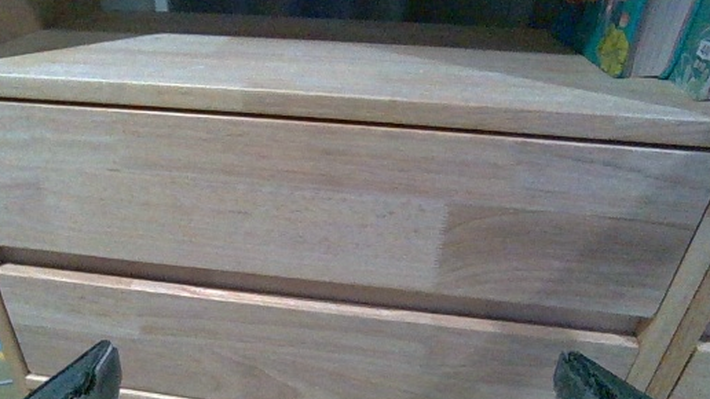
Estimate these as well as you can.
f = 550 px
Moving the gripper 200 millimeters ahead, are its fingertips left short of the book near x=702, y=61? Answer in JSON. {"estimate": true}
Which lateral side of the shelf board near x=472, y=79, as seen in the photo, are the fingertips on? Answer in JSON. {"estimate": "left"}
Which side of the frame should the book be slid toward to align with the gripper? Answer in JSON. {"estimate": "left"}
